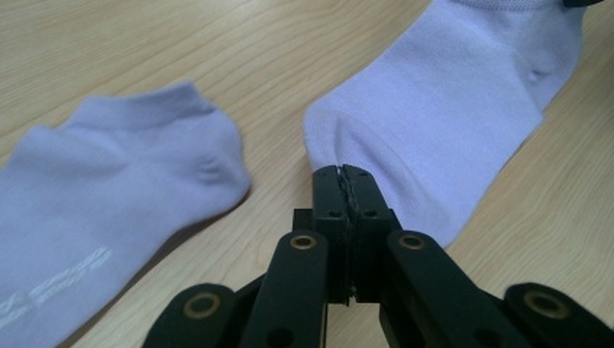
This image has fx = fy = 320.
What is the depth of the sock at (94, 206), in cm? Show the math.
Real size ~ 8.0 cm
Edges: (33, 128), (141, 266)
Size in the image = sqrt((141 - 33)**2 + (266 - 128)**2) = 175 px
Distance from the camera = focal length * real size / size in the image = 320 * 8.0 / 175 = 14.6 cm
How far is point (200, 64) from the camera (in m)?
0.182
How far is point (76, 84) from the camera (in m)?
0.170
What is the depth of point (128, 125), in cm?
15.4
